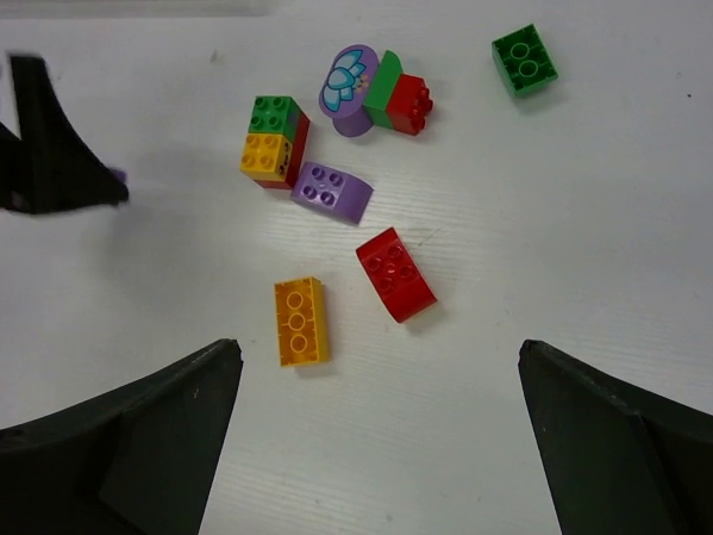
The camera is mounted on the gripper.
The straight-line distance between the gripper tips and the orange-yellow brick at pixel [300, 304] is 205 millimeters.
The remaining forward travel before the fingers are even with the small purple brick at pixel [326, 190] is 207 millimeters.
To line the gripper up with the small purple brick at pixel [326, 190], it needs to move 40 millimeters left.
Lining my fingers up with the curved purple brick at pixel [352, 70] takes a sideways move of 20 millimeters left.
The TCP must translate sideways to align with the green brick at pixel [521, 58], by 102 millimeters right.
The green brick at pixel [521, 58] sits 334 millimeters from the camera.
